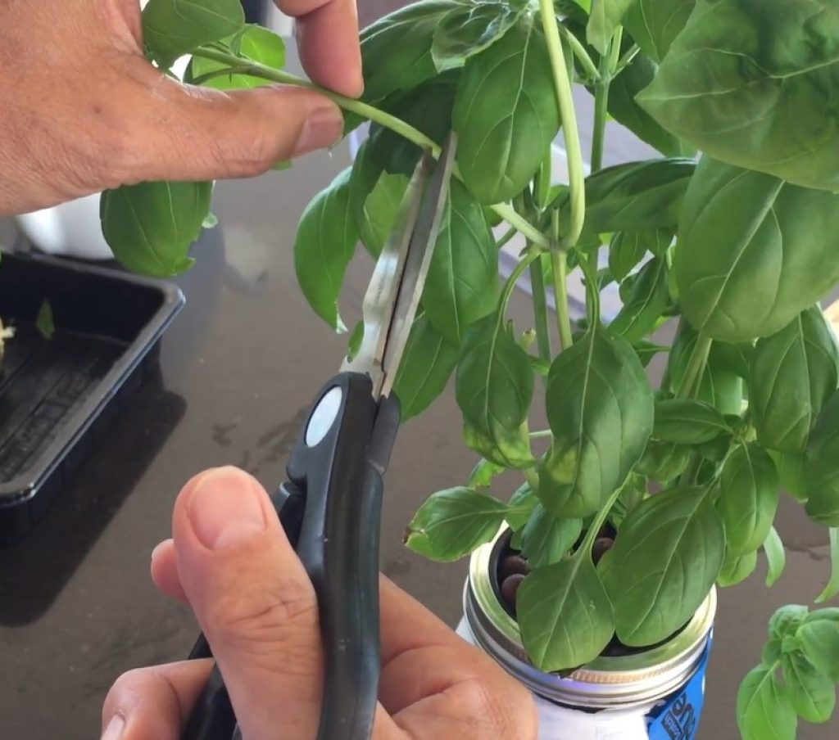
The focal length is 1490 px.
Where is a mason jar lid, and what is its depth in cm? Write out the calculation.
Location: (596, 673)
Endpoints: (465, 615), (687, 678)
Size in pixels = √((687 − 465)² + (678 − 615)²) = 231 px
Actual size ≈ 7.7 cm
Distance from the camera = focal length × actual size ÷ size in pixels = 1490 × 7.7 ÷ 231 = 49.7 cm
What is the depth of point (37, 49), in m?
0.456
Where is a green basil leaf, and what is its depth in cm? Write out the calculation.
Location: (594, 422)
Endpoints: (573, 516), (610, 337)
Size in pixels = √((610 − 573)² + (516 − 337)²) = 183 px
Actual size ≈ 5.6 cm
Distance from the camera = focal length × actual size ÷ size in pixels = 1490 × 5.6 ÷ 183 = 45.6 cm
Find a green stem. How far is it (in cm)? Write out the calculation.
Location: (369, 115)
Endpoints: (203, 47), (546, 241)
Size in pixels = √((546 − 203)² + (241 − 47)²) = 394 px
Actual size ≈ 11.9 cm
Distance from the camera = focal length × actual size ÷ size in pixels = 1490 × 11.9 ÷ 394 = 45.0 cm
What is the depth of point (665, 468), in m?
0.508
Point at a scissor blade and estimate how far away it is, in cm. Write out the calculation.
Location: (417, 263)
Endpoints: (382, 394), (452, 133)
Size in pixels = √((452 − 382)² + (394 − 133)²) = 270 px
Actual size ≈ 8.4 cm
Distance from the camera = focal length × actual size ÷ size in pixels = 1490 × 8.4 ÷ 270 = 46.4 cm
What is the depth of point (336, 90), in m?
0.455
